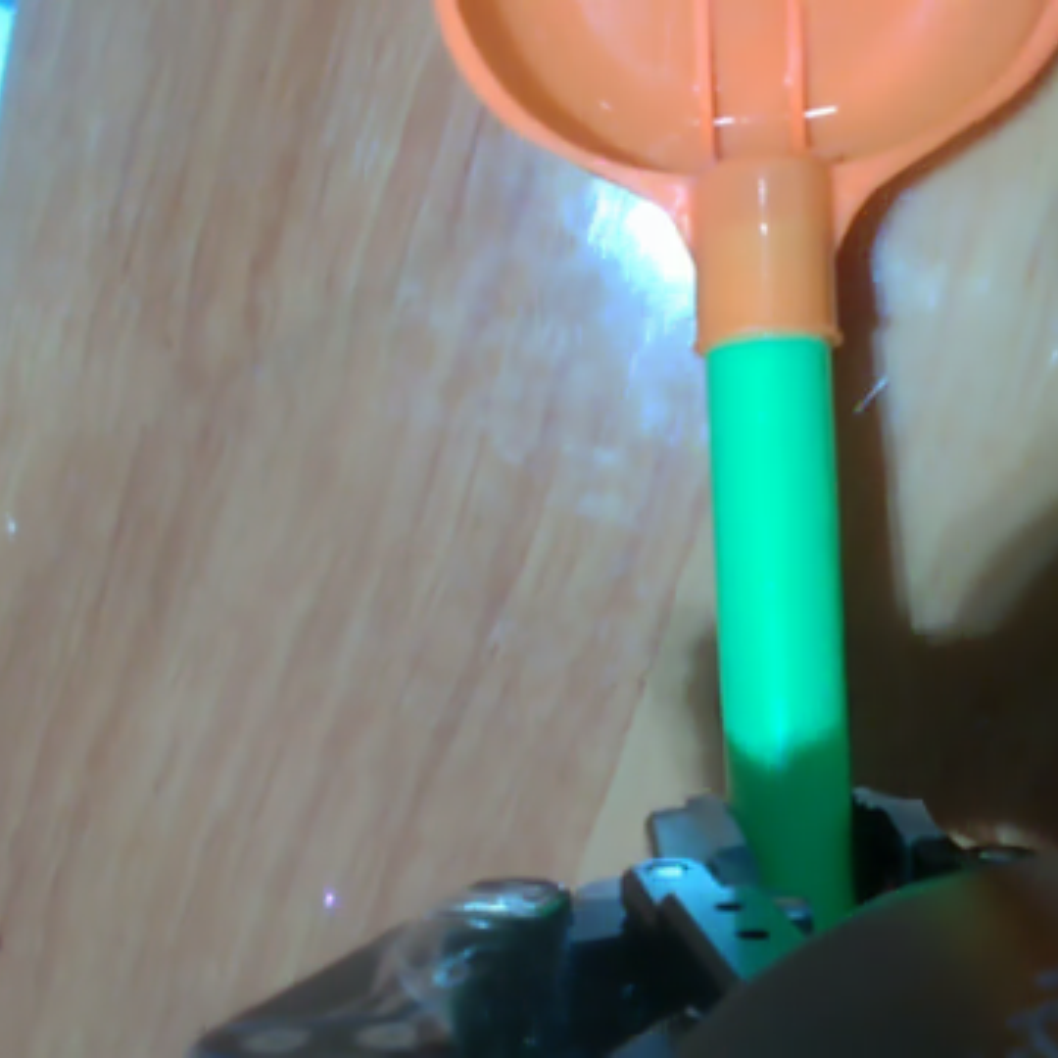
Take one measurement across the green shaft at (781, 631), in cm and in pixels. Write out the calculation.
Actual span ≈ 1.7 cm
Edges: (718, 635), (841, 629)
Span in pixels = √((841 - 718)² + (635 - 629)²) = 123 px
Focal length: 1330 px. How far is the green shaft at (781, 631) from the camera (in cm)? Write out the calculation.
Distance from the camera = focal length × actual span / span in pixels = 1330 × 1.7 / 123 = 18.4 cm
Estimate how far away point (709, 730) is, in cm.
26.4
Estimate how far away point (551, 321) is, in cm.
25.5
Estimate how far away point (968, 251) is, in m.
0.23
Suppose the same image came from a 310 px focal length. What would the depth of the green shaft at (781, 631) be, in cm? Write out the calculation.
Distance from the camera = focal length × actual span / span in pixels = 310 × 1.7 / 123 = 4.3 cm
